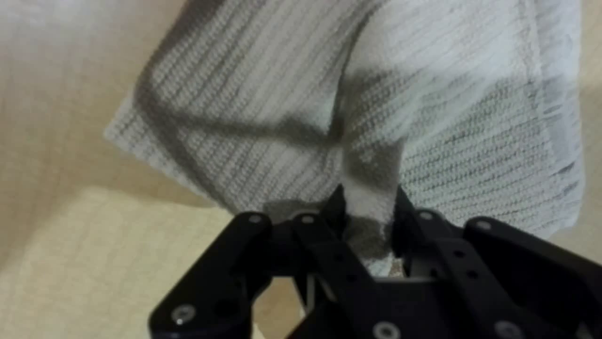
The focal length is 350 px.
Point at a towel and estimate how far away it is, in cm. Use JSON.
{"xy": [263, 113], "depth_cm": 14.8}
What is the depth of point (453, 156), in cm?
16.6
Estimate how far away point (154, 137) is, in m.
0.145
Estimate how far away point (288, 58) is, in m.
0.144
